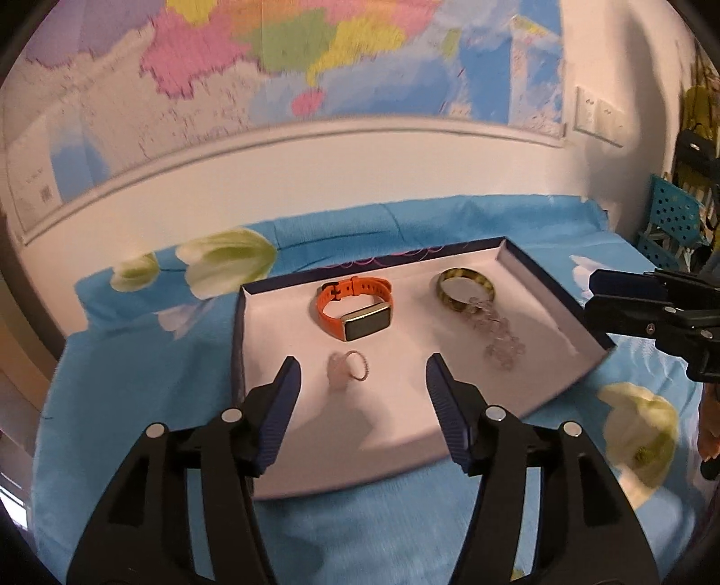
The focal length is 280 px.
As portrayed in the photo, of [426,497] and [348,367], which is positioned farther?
[348,367]

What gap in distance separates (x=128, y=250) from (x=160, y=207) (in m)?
0.084

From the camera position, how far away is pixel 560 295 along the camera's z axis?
9.02 inches

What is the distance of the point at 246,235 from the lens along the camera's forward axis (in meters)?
0.297

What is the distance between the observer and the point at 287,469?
0.143 m

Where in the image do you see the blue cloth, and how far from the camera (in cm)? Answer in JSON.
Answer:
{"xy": [134, 383], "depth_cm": 17.9}

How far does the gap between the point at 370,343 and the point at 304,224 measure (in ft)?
0.547

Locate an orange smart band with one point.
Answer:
(353, 306)

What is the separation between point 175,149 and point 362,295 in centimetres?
26.3

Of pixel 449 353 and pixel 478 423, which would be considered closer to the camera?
pixel 478 423

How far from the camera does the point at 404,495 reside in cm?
13.1

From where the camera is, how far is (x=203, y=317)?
244mm

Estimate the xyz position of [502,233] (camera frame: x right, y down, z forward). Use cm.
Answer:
(21.3, -8.6, 37.7)

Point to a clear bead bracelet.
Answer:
(497, 335)

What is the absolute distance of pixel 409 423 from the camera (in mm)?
169

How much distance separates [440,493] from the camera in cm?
13.0

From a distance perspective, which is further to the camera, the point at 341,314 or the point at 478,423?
the point at 341,314

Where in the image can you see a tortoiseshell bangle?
[465,288]

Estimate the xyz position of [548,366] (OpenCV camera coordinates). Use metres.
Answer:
(0.161, 0.066, 0.193)

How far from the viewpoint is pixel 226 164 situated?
0.838ft

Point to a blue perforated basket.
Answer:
[670,224]

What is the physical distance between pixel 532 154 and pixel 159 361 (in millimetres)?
562

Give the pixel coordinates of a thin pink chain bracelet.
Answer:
(348, 367)
